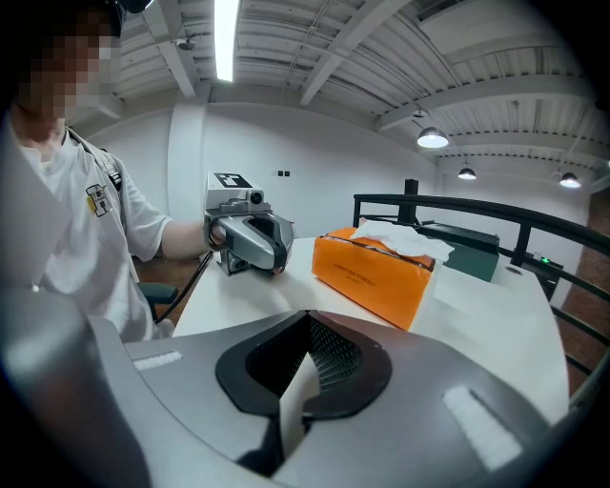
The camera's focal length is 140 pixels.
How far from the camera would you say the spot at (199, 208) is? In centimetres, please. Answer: Approximately 201.8 cm.
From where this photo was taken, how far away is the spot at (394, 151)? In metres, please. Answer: Approximately 3.033 m.
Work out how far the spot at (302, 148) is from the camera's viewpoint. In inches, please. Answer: Approximately 94.7 in.
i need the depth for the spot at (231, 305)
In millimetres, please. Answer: Approximately 185 mm.
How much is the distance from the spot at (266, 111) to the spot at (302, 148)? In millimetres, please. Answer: Approximately 939 mm.
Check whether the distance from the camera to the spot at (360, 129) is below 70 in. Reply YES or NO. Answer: NO.
